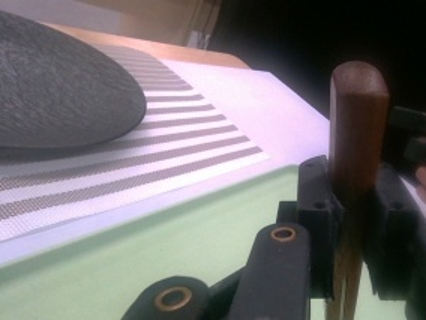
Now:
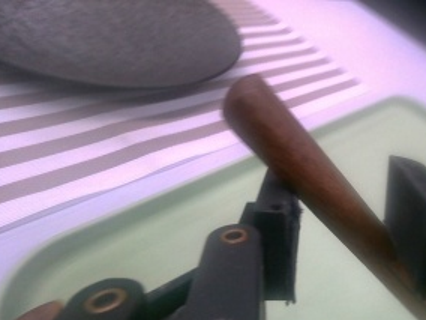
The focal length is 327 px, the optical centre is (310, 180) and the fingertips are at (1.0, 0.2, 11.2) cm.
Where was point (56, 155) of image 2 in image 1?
out of view
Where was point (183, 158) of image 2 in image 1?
[67, 218]
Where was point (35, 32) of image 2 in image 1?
out of view
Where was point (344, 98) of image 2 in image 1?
[246, 164]
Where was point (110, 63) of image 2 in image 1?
out of view
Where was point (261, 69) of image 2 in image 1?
[165, 133]
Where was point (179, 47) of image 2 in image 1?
[79, 105]
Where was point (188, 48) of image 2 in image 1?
[89, 108]
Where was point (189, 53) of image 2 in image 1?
[89, 113]
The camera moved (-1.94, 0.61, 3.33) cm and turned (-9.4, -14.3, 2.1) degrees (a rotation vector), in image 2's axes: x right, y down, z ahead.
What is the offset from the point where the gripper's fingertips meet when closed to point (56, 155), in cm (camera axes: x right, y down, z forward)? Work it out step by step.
Match in image 1: out of view, so can't triangulate
Depth by eye ~ 17.8 cm
Right of the camera ~ -14.0 cm
Down from the camera ~ -1.4 cm
From the fingertips = (right, down, depth) - fingertips = (-14.0, -1.4, 17.8) - (1.0, 0.2, 11.2) = (-15.0, -1.6, 6.6) cm
Between the fingers? no
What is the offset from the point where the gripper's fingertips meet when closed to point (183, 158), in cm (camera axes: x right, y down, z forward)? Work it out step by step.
Match in image 1: (67, 218)
Lens distortion: small
Without the rotation = (67, 218) rotated by (9.4, 14.3, -2.1) degrees = (177, 169)
Disparity in y = 169 - 158 = 11 px
Pixels from centre = 169 - 180 = -11 px
Depth = (focal length * move down - pixels from centre * move ahead) / disparity = (327 * 0.61 - (-11) * 3.33) / 11 = (199.47 - (-36.63)) / 11 = 236.1 / 11 = 21.5 cm
Right of the camera = (x - centre x) * depth / focal length = (183 - 310) * 21.5 / 327 = -8.4 cm
Down from the camera = (y - centre y) * depth / focal length = (158 - 180) * 21.5 / 327 = -1.4 cm
From the fingertips = (right, down, depth) - fingertips = (-8.4, -1.4, 21.5) - (1.0, 0.2, 11.2) = (-9.4, -1.6, 10.3) cm
Between the fingers? no
